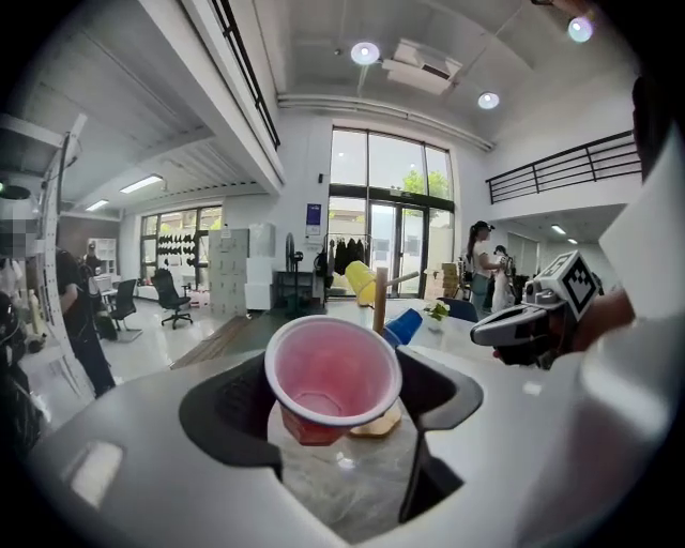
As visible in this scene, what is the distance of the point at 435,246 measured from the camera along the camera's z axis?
3971 mm

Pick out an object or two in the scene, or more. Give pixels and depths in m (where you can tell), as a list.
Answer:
- tree (380, 300): 0.275 m
- red cup (332, 375)

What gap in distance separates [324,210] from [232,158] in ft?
6.641

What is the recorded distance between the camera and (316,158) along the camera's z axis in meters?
3.256

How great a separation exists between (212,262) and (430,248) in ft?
17.012

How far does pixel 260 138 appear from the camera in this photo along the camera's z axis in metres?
1.699

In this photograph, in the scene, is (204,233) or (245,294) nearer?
(245,294)

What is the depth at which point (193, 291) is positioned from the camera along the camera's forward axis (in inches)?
126.65

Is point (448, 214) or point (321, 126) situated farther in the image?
point (448, 214)

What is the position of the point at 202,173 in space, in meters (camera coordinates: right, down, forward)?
(-2.574, -1.845, 2.281)

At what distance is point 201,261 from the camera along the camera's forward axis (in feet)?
11.245

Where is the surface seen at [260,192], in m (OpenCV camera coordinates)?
(-1.646, -1.679, 3.094)

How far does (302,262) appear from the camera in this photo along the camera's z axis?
11.188ft

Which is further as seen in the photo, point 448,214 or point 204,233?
point 448,214

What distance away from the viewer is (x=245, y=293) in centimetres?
282.4

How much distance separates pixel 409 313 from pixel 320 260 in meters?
3.106

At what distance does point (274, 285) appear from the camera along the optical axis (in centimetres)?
305.4

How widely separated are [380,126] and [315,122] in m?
1.709
